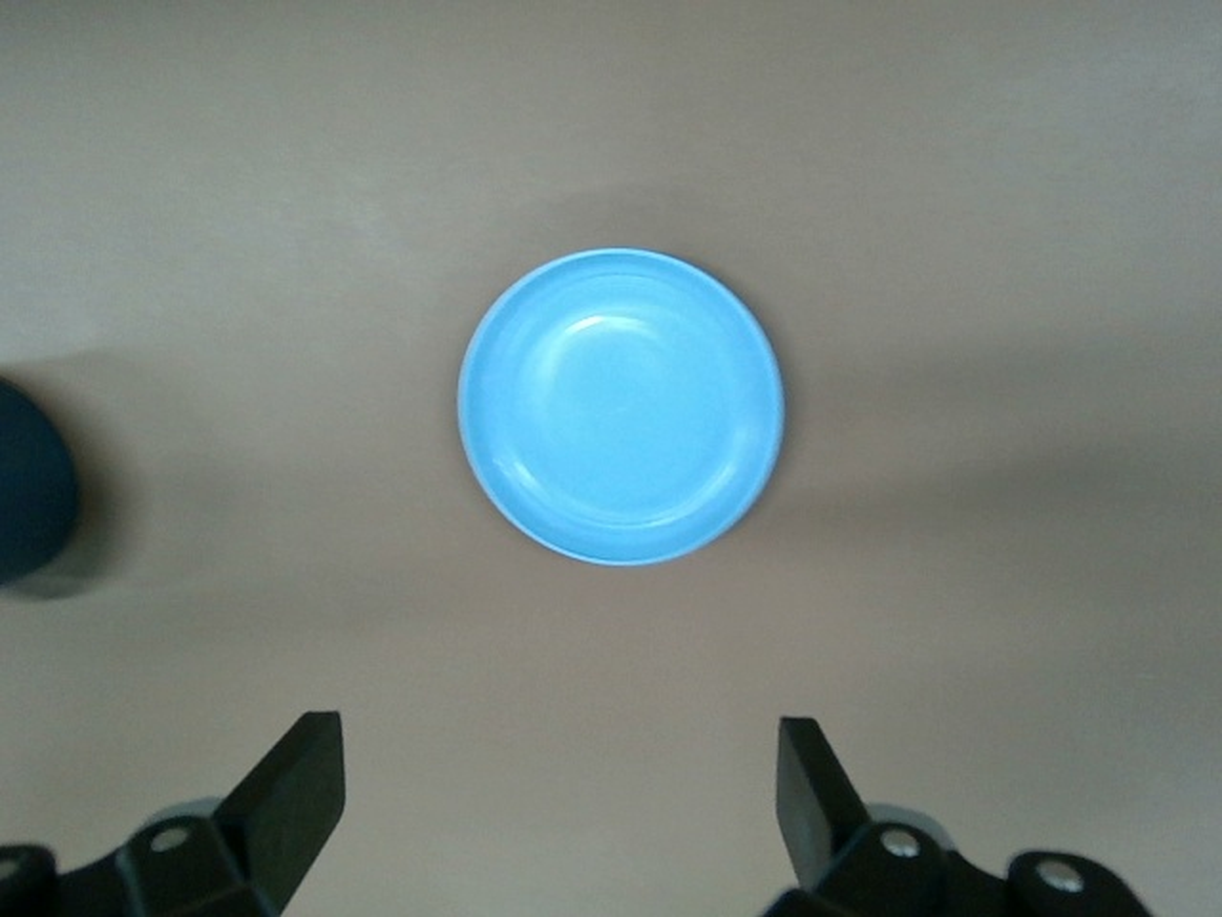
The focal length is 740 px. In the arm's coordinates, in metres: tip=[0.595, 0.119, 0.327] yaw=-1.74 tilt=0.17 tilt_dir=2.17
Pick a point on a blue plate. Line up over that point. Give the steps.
Blue plate: at (621, 411)
Going straight down, the gripper lands at: (654, 440)
Offset right in the picture ≈ -0.020 m
Offset up in the picture ≈ 0.019 m
Picture right, in the arm's axes = (cos(yaw), sin(yaw)) = (cos(-1.74), sin(-1.74)) = (-0.168, -0.986)
Picture up, in the arm's axes = (-sin(yaw), cos(yaw)) = (0.986, -0.168)
Move = offset right × picture right + offset up × picture up = -0.020 × (-0.168, -0.986) + 0.019 × (0.986, -0.168) = (0.022, 0.017) m
Goal = tip + move = (0.595, 0.119) + (0.022, 0.017) = (0.617, 0.136) m
Length of the move = √(0.022² + 0.017²) = 0.028 m
Lined up before the move (within 0.02 m)? 0.028 ≥ 0.02, so no
